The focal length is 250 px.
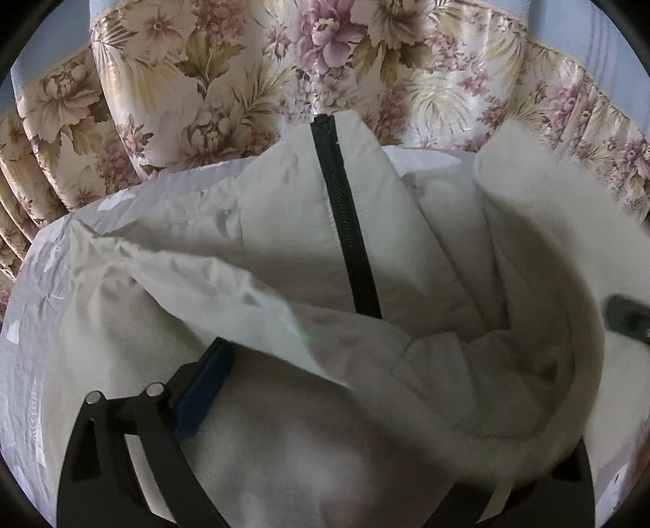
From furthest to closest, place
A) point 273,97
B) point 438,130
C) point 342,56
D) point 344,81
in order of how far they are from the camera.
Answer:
point 438,130 > point 273,97 > point 344,81 > point 342,56

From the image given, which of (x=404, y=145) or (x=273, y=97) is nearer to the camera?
(x=273, y=97)

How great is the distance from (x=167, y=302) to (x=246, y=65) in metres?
0.341

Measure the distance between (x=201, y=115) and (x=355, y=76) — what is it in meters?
0.211

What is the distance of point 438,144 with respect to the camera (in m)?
0.386

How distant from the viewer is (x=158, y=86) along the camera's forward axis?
0.182 m

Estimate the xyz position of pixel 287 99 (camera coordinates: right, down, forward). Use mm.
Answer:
(-57, -250, 309)

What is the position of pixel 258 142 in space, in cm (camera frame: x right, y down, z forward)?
(-11.5, -21.3, 38.2)

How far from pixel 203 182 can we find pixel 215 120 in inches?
5.10

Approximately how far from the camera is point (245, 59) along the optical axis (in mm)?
250

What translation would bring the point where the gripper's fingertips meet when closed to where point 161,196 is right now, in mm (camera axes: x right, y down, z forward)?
(-184, -114, 99)

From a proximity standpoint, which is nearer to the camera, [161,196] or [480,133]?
[161,196]

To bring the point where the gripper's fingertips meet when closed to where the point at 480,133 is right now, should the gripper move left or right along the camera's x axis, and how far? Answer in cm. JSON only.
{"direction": "right", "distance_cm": 26.3}

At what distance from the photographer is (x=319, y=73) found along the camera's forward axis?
0.249m

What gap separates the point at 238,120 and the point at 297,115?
9.5 centimetres

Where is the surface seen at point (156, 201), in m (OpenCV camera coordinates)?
(-0.190, -0.073, 0.226)

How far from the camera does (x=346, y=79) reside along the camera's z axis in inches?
10.12

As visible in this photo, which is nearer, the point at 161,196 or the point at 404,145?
the point at 161,196

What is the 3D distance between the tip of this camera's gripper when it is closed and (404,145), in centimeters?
43.3

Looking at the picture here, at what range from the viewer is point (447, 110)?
1.069 feet

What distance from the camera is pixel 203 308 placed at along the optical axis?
0.109 meters

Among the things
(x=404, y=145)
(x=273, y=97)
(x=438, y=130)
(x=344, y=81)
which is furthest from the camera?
(x=404, y=145)

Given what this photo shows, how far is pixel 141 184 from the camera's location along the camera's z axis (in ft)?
0.821

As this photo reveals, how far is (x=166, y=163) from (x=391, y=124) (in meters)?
0.378

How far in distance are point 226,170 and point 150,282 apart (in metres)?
0.173

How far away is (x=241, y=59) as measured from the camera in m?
0.247
